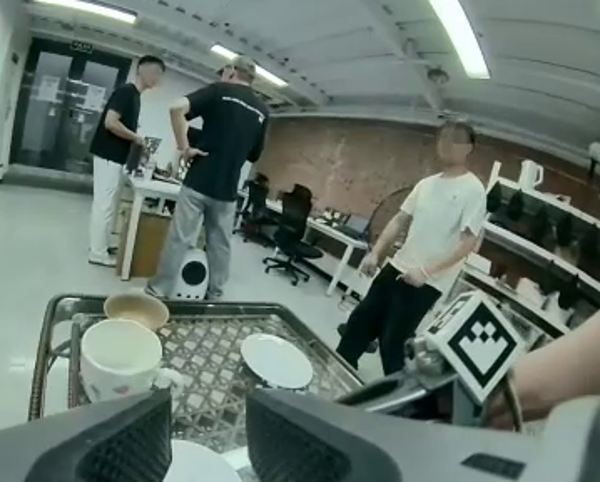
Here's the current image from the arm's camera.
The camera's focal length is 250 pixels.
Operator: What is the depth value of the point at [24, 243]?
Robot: ~132.4 centimetres
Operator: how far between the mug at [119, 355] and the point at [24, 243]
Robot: ~234.8 centimetres
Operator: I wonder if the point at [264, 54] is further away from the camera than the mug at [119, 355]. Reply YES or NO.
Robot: YES
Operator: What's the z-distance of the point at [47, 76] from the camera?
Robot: ~260.1 centimetres
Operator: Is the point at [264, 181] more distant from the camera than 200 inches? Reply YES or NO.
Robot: NO
